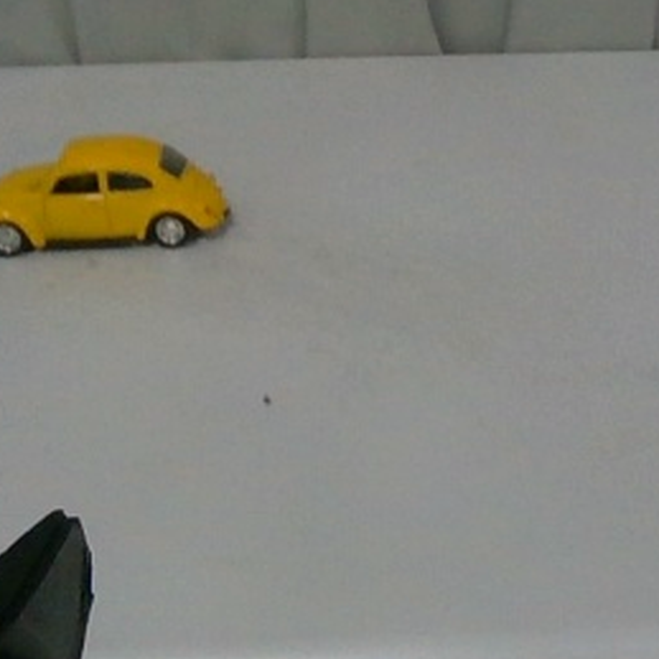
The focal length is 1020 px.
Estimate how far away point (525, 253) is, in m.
0.508
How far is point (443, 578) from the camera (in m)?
0.340
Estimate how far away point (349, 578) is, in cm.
34.0
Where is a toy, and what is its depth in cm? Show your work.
Position in the image: (118, 189)
Edges: (96, 139), (101, 241)
Size in the image = √((101 − 96)² + (241 − 139)²) = 102 px
True size ≈ 5.2 cm
Depth = focal length × true size ÷ size in the image = 1020 × 5.2 ÷ 102 = 52.0 cm
